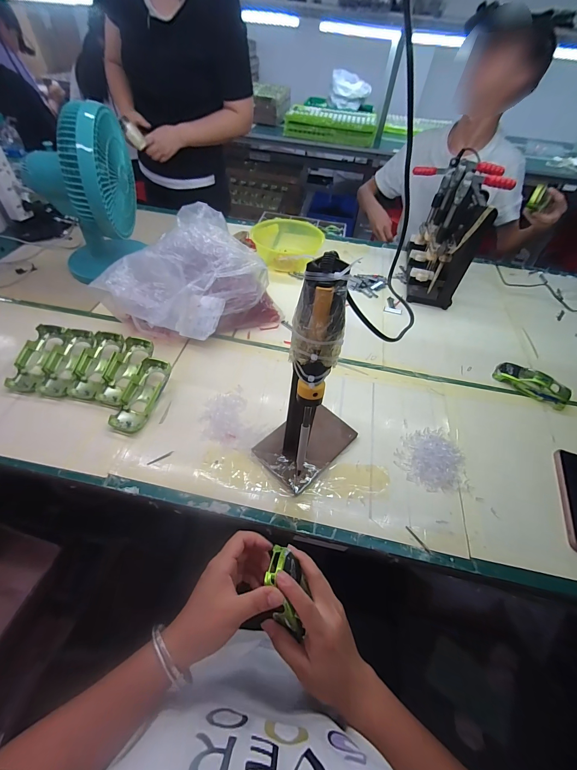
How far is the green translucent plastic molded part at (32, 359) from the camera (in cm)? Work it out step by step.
Edges: (53, 325), (19, 393)
Real span ≈ 14.0 cm
Apparent span = √((53 − 19)² + (393 − 325)²) = 76 px
Focal length ≈ 300 px
Depth = focal length × real span / apparent span = 300 × 14.0 / 76 = 55.3 cm
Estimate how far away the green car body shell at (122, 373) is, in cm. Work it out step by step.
Edges: (143, 339), (107, 406)
Real span ≈ 13.8 cm
Apparent span = √((143 − 107)² + (406 − 339)²) = 76 px
Depth = focal length × real span / apparent span = 300 × 13.8 / 76 = 54.5 cm
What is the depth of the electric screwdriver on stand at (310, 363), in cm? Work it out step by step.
Edges: (350, 266), (285, 486)
Real span ≈ 28.5 cm
Apparent span = √((350 − 285)² + (486 − 266)²) = 229 px
Depth = focal length × real span / apparent span = 300 × 28.5 / 229 = 37.3 cm
